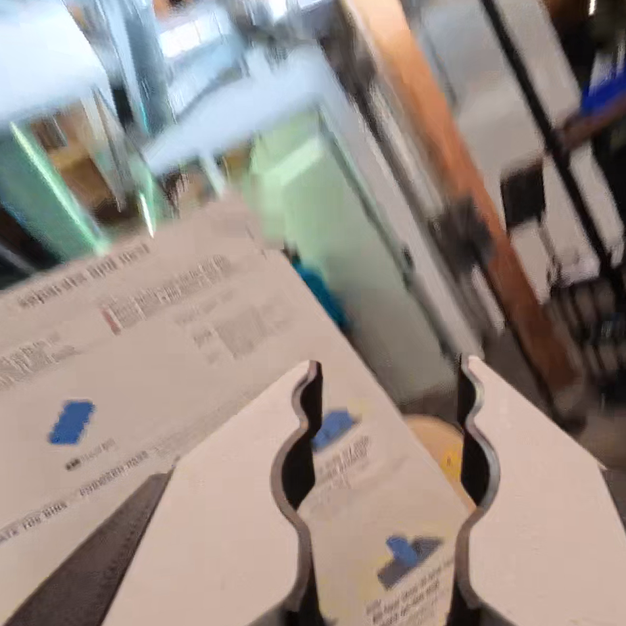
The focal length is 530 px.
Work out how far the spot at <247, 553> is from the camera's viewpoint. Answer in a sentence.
Judging by eye, the spot at <247, 553> is 3.0 inches from the camera.

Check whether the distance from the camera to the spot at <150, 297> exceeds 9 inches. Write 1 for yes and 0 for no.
1

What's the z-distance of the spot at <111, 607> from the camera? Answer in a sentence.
From the viewpoint of this photo, the spot at <111, 607> is 2.7 inches away.

